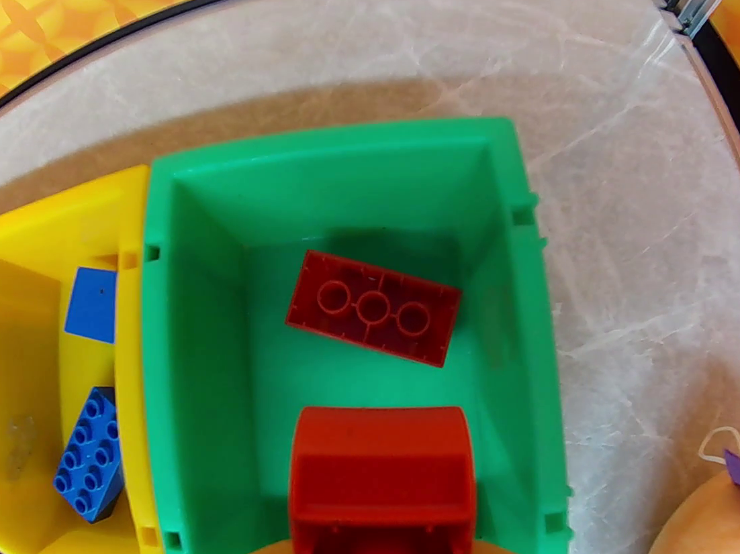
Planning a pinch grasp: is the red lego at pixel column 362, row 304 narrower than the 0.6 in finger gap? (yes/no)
No.
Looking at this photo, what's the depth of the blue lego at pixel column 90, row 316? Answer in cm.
17.3 cm.
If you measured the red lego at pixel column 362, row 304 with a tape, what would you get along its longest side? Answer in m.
0.063 m.
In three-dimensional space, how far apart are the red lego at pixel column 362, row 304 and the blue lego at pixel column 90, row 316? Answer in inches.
4.8 in.
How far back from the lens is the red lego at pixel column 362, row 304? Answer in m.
0.177 m.
